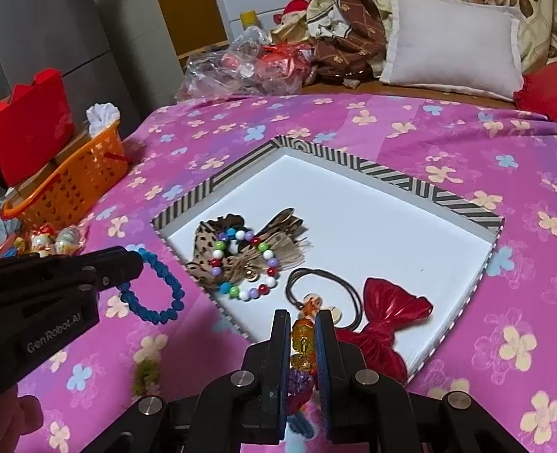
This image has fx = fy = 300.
(1) I want the one farther from the camera, the spot at [388, 68] or the spot at [424, 373].
Solution: spot at [388, 68]
(2) Of the spot at [253, 220] and the spot at [326, 84], which has the smaller depth?
Solution: spot at [253, 220]
(3) I want to know how far the spot at [182, 353] is from the camera. Use cm.
Solution: 24.8
(4) Can you estimate how far the spot at [424, 373] is from the spot at [348, 143]? Use cm.
Solution: 34.9
